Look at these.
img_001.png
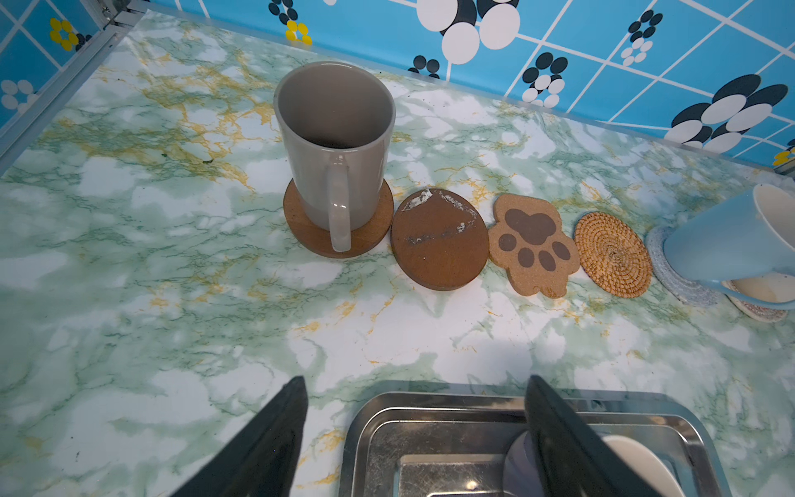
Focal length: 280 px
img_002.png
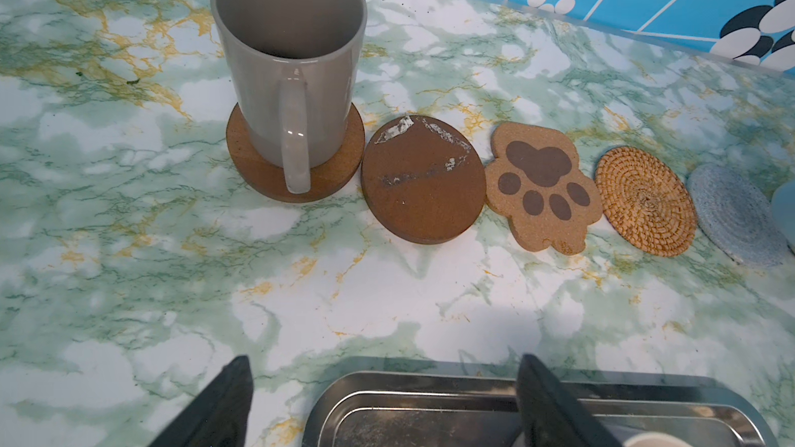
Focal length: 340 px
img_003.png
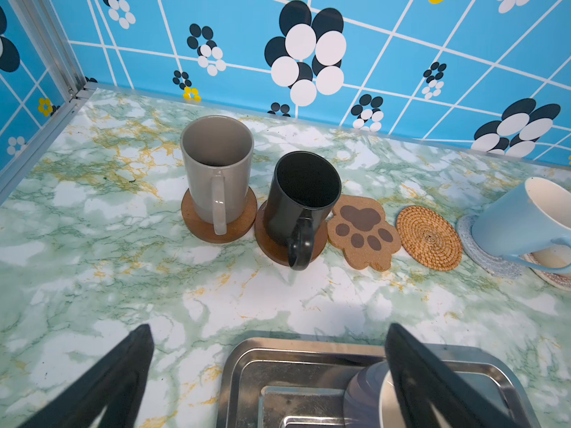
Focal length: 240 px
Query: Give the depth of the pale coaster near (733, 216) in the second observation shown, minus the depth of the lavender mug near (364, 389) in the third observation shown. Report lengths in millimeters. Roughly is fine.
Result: 126mm
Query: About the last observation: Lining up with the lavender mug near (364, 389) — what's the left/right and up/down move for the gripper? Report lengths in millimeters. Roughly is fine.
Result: 90mm right; 157mm down
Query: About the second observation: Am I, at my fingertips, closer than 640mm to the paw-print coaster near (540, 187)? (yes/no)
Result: yes
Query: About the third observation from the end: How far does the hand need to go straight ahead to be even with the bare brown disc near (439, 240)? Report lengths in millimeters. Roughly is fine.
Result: 198mm
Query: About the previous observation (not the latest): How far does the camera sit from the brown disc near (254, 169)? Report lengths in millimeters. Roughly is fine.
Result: 261mm
